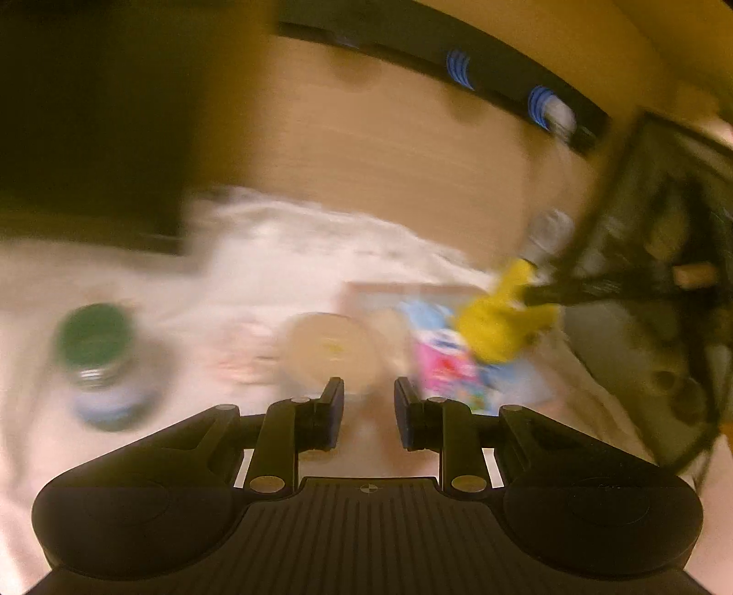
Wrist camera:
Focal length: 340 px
Range to the tissue pack at pixel (447, 371)? Tell me briefly.
About 31.6 cm from the camera.
how far apart the tissue pack at pixel (447, 371) and point (599, 265)
Tell me briefly.
Around 33.3 cm.
Give me the depth of point (192, 465). Tell me briefly.
Estimated at 6.0 cm.
What's the range from the camera to point (440, 241)? Tell me briefly.
48.6 cm.
